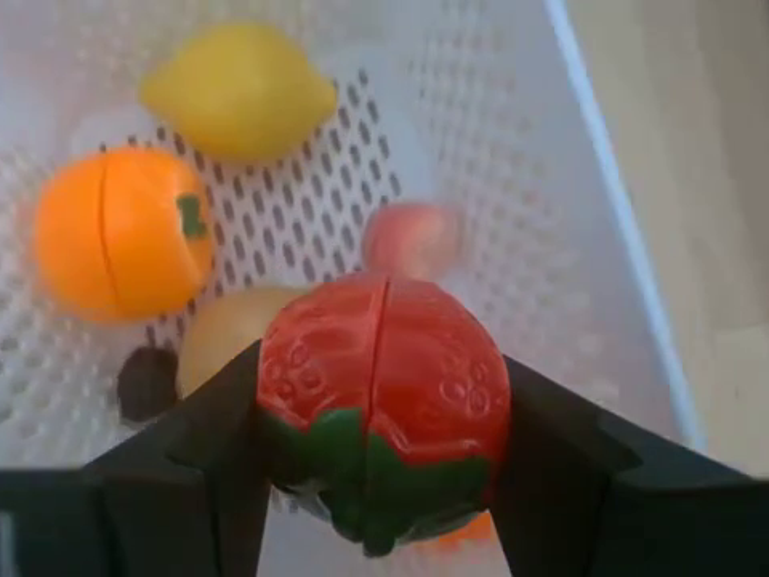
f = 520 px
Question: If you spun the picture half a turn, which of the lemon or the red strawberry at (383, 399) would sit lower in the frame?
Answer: The lemon.

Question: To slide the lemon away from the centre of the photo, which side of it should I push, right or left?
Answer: Right.

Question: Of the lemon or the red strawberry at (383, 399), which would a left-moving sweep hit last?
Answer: The lemon.

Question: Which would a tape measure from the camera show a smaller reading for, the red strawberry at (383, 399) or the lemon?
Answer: The red strawberry.

